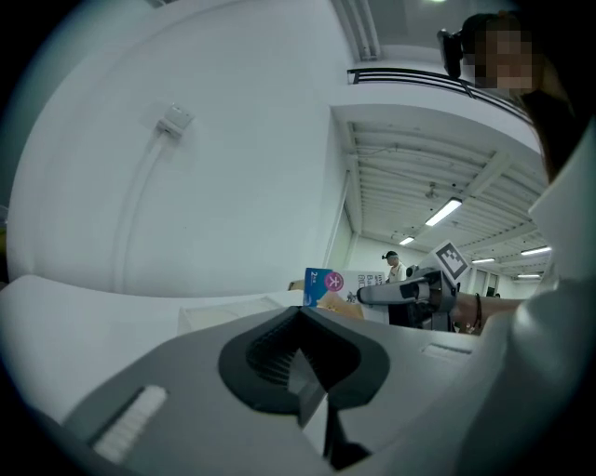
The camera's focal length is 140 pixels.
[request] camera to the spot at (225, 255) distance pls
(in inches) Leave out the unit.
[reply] 22.3
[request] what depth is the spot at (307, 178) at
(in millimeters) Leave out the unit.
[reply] 1054
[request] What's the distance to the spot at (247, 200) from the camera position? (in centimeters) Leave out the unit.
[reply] 60.8
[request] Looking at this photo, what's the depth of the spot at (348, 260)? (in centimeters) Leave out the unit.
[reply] 502.9
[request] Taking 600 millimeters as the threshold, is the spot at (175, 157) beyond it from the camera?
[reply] nope
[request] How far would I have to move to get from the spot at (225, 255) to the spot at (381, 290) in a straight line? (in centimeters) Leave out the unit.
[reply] 58.1
